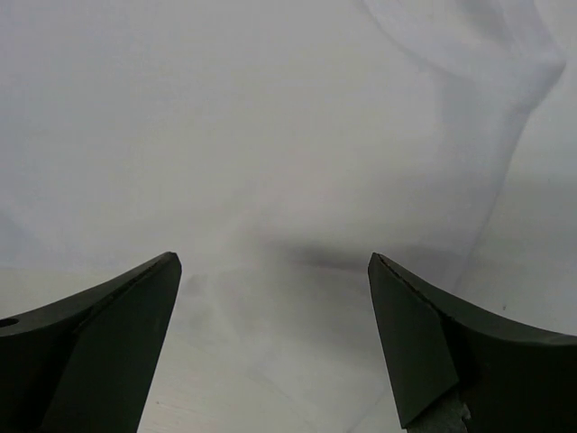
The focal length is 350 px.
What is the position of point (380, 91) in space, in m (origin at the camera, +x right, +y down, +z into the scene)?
(0.052, -0.074, 0.199)

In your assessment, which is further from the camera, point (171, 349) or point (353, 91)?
point (171, 349)

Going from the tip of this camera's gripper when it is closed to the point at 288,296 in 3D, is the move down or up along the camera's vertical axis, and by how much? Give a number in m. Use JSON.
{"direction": "down", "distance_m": 0.036}

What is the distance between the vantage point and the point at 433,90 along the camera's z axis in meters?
0.19

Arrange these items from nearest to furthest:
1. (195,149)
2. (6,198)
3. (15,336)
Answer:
(15,336), (195,149), (6,198)

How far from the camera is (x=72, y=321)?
0.252 ft

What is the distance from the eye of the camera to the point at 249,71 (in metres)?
0.22

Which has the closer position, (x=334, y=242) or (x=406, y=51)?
(x=406, y=51)

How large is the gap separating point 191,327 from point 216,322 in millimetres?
26

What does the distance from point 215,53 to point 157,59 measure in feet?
0.15

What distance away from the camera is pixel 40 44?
0.27m

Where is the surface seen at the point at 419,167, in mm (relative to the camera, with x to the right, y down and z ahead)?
(75, -31, 201)

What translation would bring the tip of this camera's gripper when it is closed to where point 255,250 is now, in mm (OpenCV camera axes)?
(-17, 3, 100)

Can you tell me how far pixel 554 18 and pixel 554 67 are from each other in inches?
0.86

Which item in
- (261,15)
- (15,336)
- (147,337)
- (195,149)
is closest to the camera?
(15,336)

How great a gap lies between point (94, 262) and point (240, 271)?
5.63 inches

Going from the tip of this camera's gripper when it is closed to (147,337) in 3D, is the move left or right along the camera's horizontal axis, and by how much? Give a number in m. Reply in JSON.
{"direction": "left", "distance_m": 0.040}

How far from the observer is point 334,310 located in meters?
0.24

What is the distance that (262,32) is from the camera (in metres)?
0.21

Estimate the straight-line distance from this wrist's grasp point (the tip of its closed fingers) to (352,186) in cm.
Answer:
8.9

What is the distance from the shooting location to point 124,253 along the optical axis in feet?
0.96

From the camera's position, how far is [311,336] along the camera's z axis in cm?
25.1

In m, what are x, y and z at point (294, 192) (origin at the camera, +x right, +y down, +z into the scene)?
(0.004, -0.019, 0.230)

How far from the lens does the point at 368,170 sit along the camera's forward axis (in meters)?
0.21

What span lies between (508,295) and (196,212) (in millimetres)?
208

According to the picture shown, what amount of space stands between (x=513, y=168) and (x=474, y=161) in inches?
0.76

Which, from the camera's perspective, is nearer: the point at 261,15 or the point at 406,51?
the point at 406,51
